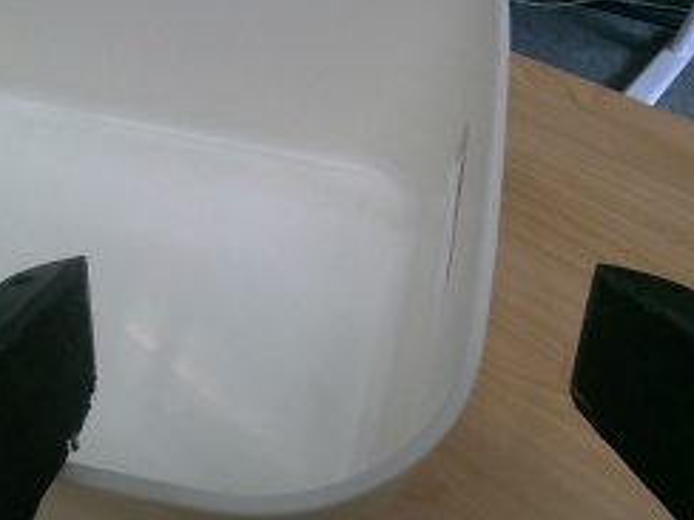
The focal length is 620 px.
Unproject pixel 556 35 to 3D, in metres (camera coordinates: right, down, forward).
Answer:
(0.530, -0.577, 1.669)

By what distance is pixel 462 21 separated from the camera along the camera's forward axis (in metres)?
0.215

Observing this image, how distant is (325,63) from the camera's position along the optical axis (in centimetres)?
24.5

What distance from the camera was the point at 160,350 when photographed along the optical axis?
7.83 inches

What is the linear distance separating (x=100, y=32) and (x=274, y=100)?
7.9cm

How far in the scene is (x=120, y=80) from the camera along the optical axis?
261 millimetres

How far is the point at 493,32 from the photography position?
0.190m

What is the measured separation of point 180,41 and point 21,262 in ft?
0.359

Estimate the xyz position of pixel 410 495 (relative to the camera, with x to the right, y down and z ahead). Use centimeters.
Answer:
(1.8, 6.8, 18.0)

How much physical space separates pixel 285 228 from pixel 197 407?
0.270ft

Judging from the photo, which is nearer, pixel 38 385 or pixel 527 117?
pixel 38 385

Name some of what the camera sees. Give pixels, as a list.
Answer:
- bin (354,495)

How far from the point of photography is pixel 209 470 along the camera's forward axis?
0.575ft

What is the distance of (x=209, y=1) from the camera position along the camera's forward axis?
0.235 meters

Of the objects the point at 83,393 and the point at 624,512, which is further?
the point at 624,512

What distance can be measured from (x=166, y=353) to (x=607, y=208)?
0.195m

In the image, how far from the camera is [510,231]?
26.3 cm

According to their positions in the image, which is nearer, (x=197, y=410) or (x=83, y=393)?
(x=83, y=393)
